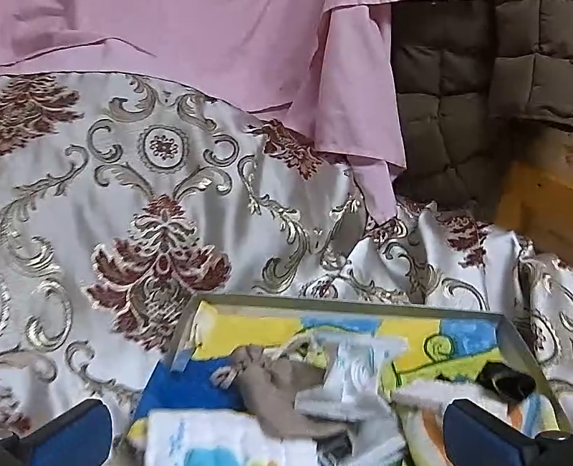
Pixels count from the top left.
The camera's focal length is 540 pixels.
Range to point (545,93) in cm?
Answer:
64.8
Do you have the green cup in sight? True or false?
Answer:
False
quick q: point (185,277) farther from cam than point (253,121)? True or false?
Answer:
False
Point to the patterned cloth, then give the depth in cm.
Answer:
(21,241), 51.5cm
